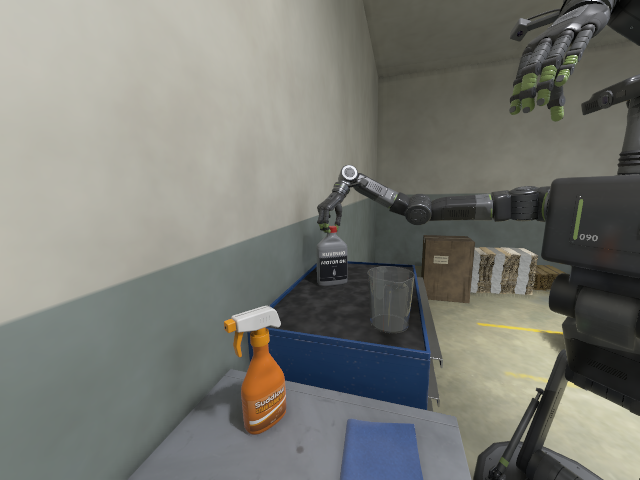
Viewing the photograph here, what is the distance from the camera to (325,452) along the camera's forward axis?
0.425 meters

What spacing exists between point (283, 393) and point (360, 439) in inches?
6.06

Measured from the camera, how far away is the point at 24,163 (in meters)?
0.276

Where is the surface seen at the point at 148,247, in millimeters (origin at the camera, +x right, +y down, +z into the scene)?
(-277, 12, 416)

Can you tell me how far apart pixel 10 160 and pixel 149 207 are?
15.9 cm

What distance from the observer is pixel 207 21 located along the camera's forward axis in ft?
1.715

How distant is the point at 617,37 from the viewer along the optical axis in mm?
3050

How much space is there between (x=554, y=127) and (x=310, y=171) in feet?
13.748

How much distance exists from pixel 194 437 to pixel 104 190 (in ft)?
1.435

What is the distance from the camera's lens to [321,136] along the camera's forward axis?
4.227 feet

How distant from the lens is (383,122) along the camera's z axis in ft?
13.506

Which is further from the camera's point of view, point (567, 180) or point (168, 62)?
point (567, 180)

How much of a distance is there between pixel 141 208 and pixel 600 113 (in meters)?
5.158

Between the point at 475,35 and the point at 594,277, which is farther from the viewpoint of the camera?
the point at 475,35

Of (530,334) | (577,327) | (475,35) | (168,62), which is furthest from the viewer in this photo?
(475,35)

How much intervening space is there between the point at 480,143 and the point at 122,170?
4522 mm

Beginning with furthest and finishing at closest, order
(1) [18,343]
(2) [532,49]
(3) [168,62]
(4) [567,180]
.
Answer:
(4) [567,180] → (3) [168,62] → (2) [532,49] → (1) [18,343]

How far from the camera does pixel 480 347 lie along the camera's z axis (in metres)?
2.141

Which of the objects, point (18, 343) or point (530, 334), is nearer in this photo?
point (18, 343)

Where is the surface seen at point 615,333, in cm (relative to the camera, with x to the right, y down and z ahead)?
(81.0, 25.6, 70.5)

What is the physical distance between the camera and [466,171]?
3912 mm

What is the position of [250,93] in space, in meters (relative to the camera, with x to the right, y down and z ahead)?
(-0.183, -0.386, 0.678)

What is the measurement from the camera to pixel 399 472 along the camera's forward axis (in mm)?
389
